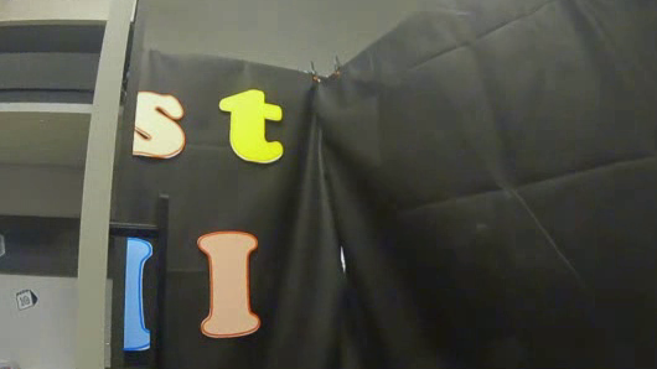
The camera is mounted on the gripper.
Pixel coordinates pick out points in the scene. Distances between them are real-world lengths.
The estimated distance from the spot at pixel (279, 292) to the spot at pixel (181, 177) is 0.465 metres.
In camera coordinates, the spot at pixel (465, 341) has a depth of 0.727 metres.
Compared with the spot at pixel (60, 92), the spot at pixel (326, 206) is farther from the lens by 0.559 metres.
Between the spot at pixel (465, 341) and the spot at pixel (462, 346), the distance is 0.014 metres.
The spot at pixel (60, 92) and the spot at pixel (48, 290) are 0.447 metres apart.
In this photo, of the spot at pixel (48, 290) and the spot at pixel (279, 292), the more distant one is the spot at pixel (279, 292).
In camera coordinates, the spot at pixel (462, 346) has a depth of 0.730 metres.
The spot at pixel (181, 177) is at a depth of 1.021 metres.
